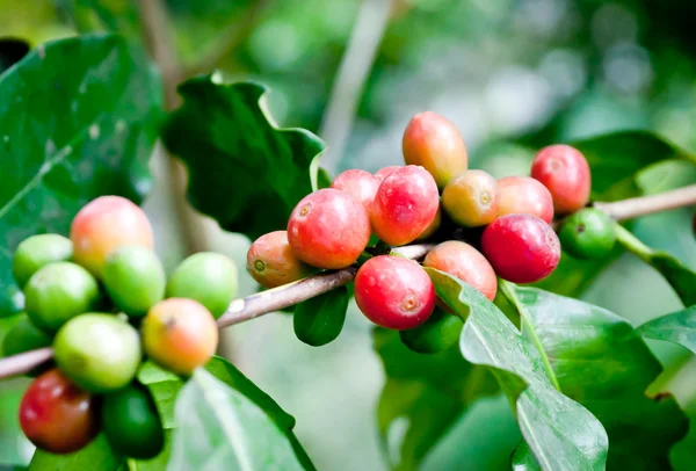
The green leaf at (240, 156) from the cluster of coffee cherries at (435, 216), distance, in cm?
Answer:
Around 5.7 centimeters.
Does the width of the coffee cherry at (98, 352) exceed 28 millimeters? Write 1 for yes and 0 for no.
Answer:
0
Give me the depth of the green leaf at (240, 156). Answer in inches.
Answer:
Around 8.4 inches.
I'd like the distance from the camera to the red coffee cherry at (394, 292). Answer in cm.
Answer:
Around 15.6 centimeters.
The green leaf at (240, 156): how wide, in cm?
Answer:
Around 3.8 centimeters.
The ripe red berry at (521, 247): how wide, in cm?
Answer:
Around 1.4 centimeters.
